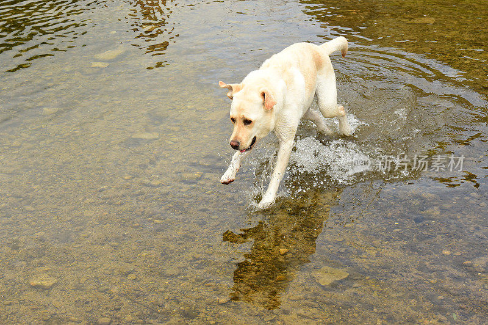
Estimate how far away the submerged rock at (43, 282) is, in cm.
386.3
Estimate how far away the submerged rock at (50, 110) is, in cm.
711.3
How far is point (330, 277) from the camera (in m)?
3.85
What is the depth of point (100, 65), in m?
8.80
